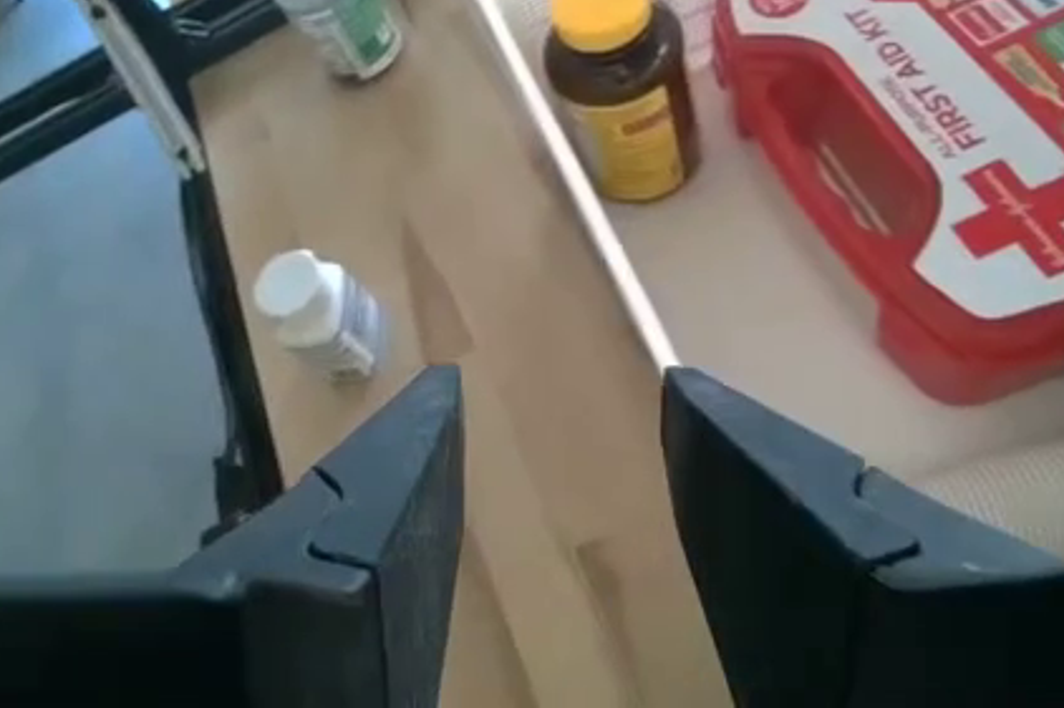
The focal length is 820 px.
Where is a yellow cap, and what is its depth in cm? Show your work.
Pixel: (601, 3)
Endpoints: (550, 6), (651, 6)
Span in pixels = 651 - 550 = 101 px
Actual span: about 4.8 cm
Depth = focal length * actual span / span in pixels = 820 * 4.8 / 101 = 39.0 cm
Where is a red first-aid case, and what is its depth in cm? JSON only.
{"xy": [987, 102], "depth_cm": 35.6}
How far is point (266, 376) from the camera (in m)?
0.510
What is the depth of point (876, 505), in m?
0.067
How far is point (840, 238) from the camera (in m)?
0.366
